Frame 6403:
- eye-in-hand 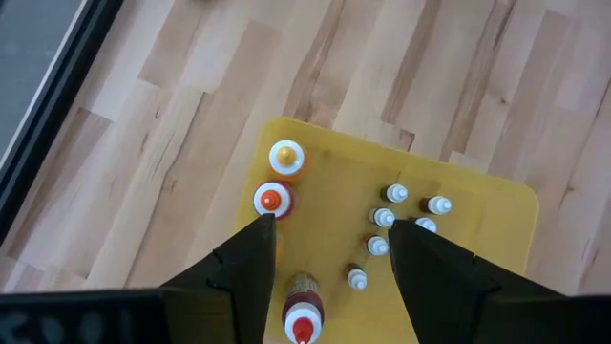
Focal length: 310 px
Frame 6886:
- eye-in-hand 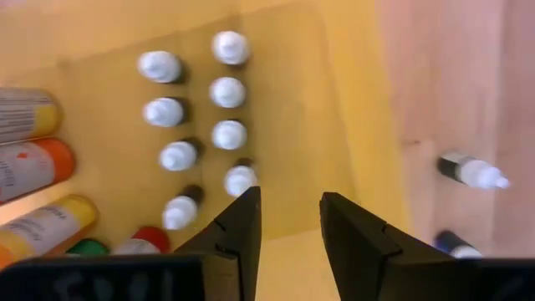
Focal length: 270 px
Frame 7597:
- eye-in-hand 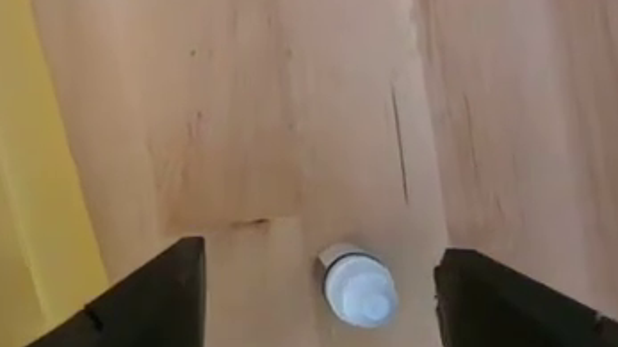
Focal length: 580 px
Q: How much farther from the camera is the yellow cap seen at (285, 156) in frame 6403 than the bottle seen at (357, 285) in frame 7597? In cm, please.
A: 9.0 cm
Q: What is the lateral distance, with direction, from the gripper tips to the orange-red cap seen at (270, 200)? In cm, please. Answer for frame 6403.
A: 3.8 cm left
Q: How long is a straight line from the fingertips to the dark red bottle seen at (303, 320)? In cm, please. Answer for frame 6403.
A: ~14.6 cm
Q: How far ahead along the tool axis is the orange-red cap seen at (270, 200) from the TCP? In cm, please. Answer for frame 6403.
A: ~11.3 cm
